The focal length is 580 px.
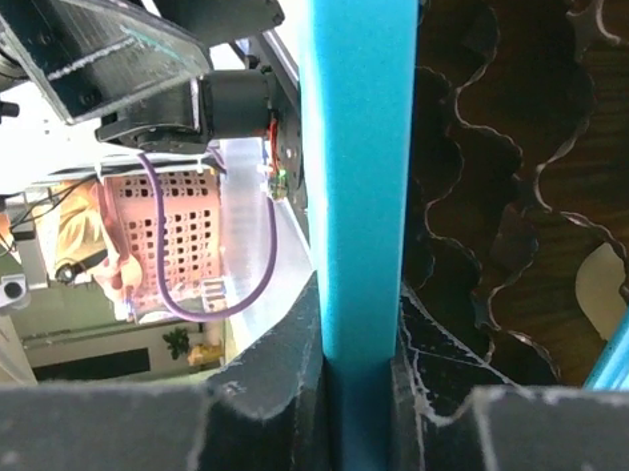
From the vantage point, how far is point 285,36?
1.686 ft

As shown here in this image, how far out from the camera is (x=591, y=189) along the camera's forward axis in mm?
134

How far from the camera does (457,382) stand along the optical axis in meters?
0.078

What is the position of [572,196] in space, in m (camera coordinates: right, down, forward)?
(0.063, -0.010, 0.135)

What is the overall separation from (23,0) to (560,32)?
225mm

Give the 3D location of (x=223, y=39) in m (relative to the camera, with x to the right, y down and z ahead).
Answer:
(-0.047, -0.102, 0.301)

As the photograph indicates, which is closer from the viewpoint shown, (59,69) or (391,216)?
(391,216)

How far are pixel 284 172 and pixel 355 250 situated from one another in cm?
45.0

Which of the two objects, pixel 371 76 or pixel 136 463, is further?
pixel 371 76

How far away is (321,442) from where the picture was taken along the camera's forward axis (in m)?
0.093

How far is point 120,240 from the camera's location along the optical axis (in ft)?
2.986

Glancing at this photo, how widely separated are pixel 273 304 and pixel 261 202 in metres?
0.117

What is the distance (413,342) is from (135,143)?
1.429ft

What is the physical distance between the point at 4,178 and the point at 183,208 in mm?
375

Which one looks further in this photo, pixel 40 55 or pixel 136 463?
pixel 40 55

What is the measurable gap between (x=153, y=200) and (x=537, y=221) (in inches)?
32.57

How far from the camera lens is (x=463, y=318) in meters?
0.205

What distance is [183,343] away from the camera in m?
6.545

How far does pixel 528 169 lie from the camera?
0.151 m

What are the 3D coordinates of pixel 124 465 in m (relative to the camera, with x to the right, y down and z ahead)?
(-0.010, 0.013, 0.033)

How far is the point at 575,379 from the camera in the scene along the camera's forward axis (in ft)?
0.510

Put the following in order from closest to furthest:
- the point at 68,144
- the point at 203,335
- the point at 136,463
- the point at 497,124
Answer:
the point at 136,463, the point at 497,124, the point at 68,144, the point at 203,335

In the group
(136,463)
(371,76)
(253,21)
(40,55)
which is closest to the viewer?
(136,463)
